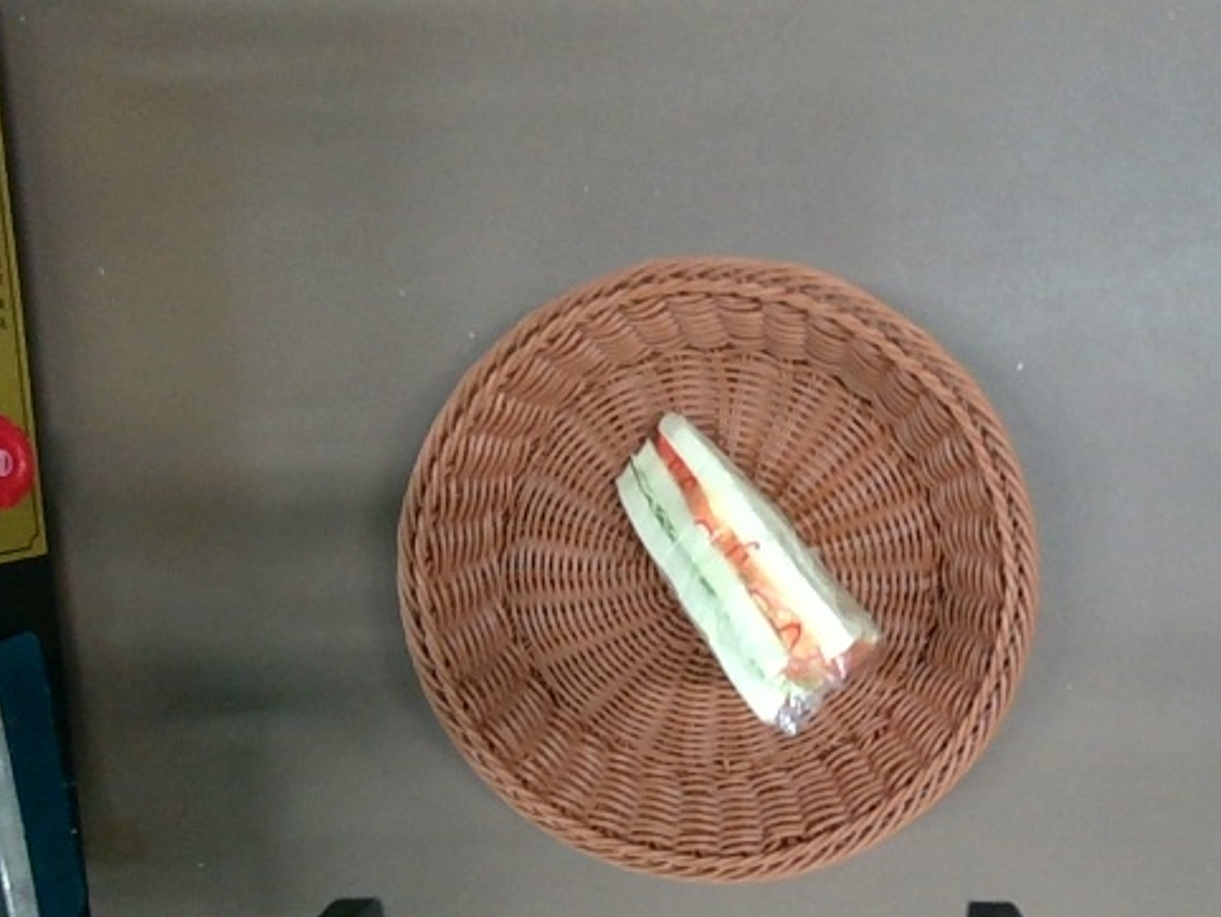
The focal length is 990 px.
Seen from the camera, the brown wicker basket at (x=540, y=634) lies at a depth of 50.1 cm.
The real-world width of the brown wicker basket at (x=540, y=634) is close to 29.0 cm.
